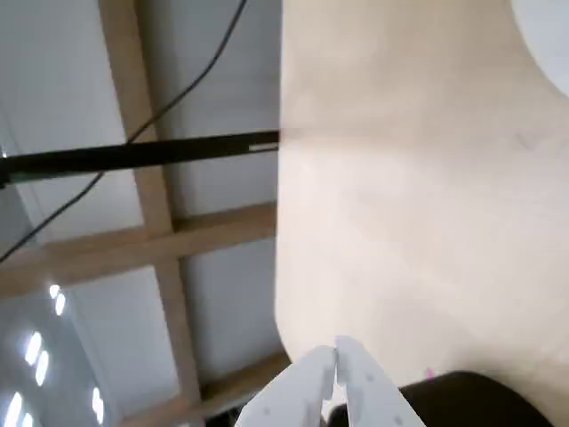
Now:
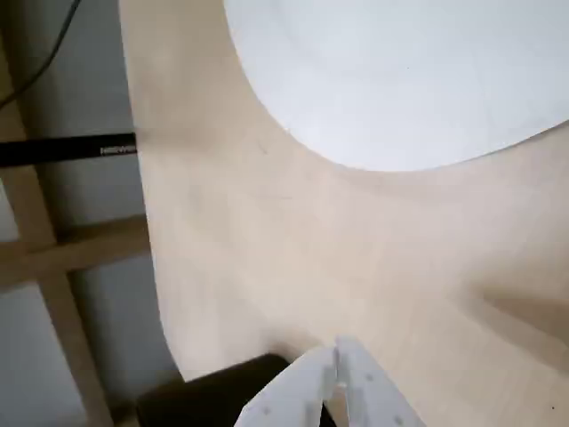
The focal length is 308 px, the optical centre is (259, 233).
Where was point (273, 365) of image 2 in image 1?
[480, 386]
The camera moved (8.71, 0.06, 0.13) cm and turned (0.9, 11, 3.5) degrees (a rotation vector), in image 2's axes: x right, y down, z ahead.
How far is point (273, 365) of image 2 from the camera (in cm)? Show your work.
Same point in image 1: (480, 386)
Lens distortion: small
With the camera's turn undone = (480, 386) rotated by (-0.9, -11, -3.5) degrees = (409, 364)
Disparity in x = 409 - 273 = 136 px
Pixels from centre = 409 - 259 = 150 px
Depth = (focal length * move right - pixels from centre * move ahead) / disparity = (308 * 8.71 - 150 * 0.13) / 136 = (2682.68 - 19.5) / 136 = 2663.18 / 136 = 19.6 cm
